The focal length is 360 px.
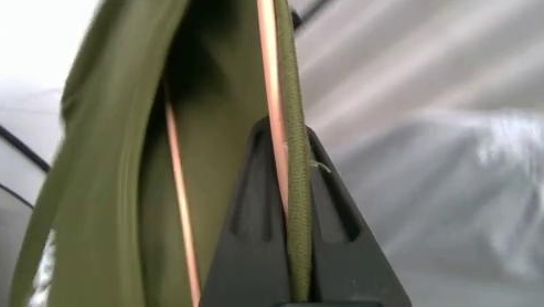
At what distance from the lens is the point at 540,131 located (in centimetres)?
40.6

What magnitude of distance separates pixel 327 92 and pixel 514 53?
0.644 m

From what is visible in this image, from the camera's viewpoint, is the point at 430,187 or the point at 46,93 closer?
the point at 430,187

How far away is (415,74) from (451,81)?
0.394 ft

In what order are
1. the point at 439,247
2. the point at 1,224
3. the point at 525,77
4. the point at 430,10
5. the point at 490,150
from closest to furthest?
the point at 490,150 → the point at 439,247 → the point at 1,224 → the point at 525,77 → the point at 430,10

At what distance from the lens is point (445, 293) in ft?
1.910

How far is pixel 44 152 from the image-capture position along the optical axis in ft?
3.280

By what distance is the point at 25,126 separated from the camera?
0.992 m

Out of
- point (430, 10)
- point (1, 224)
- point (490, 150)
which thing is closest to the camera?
point (490, 150)

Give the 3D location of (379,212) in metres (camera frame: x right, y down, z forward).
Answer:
(0.155, 0.085, 0.529)

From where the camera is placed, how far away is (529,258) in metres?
0.471

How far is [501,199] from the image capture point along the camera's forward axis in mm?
449

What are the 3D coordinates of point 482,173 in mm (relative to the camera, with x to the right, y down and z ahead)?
(253, 24, 440)

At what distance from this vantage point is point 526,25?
921mm

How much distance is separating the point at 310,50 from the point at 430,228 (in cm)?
110.6

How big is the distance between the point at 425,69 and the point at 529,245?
2.560ft

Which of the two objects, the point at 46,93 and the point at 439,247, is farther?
the point at 46,93

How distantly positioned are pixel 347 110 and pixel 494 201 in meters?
0.927

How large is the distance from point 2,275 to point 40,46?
794 mm

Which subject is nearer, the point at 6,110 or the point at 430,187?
the point at 430,187

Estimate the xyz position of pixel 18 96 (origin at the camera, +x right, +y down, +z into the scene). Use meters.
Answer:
(-0.762, -0.170, 1.007)

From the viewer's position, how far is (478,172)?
0.441 m

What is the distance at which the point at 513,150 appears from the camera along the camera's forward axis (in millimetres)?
419
